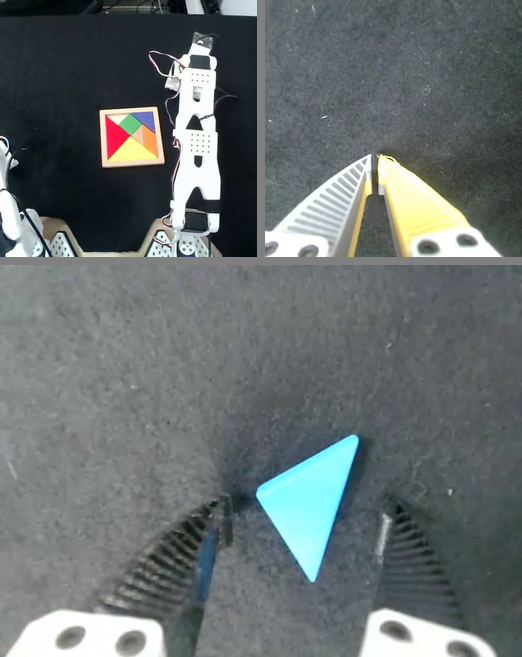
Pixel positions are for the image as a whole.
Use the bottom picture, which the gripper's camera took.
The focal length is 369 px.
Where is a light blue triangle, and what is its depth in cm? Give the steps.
Position in the image: (312, 500)
Edges: (262, 484), (337, 510)
Apparent span = sqrt((337 - 262)^2 + (510 - 484)^2) = 79 px
Real span ≈ 2.4 cm
Distance = focal length * real span / apparent span = 369 * 2.4 / 79 = 11.2 cm
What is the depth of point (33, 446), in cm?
12.2
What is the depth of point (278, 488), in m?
0.113
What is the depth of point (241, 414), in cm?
11.1
